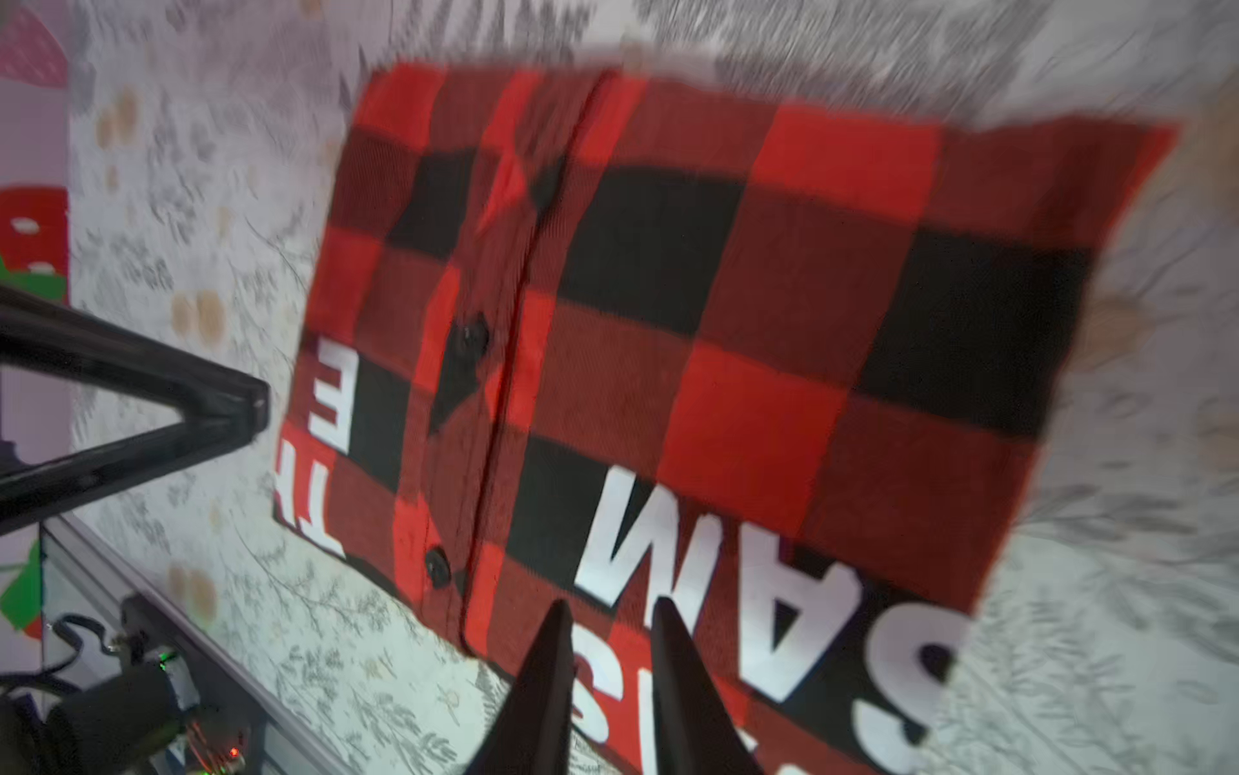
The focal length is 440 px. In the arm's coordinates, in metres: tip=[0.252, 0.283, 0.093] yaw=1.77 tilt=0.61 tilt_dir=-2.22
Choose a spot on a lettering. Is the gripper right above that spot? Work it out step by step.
Lettering: at (670, 537)
Where the gripper would land: (668, 547)
Gap right in the picture ≈ 0.001 m
Gap up in the picture ≈ 0.003 m
Picture right, in the arm's axes = (cos(yaw), sin(yaw)) = (cos(1.77), sin(1.77)) = (-0.198, 0.980)
Picture up, in the arm's axes = (-sin(yaw), cos(yaw)) = (-0.980, -0.198)
Move = gap right * picture right + gap up * picture up = 0.001 * (-0.198, 0.980) + 0.003 * (-0.980, -0.198) = (-0.003, 0.000) m
Target = tip + move = (0.252, 0.283) + (-0.003, 0.000) = (0.249, 0.283) m
Distance to move = sqrt((-0.003)^2 + 0.000^2) = 0.003 m
Lined up (within 0.02 m)? 0.003 < 0.02, so yes
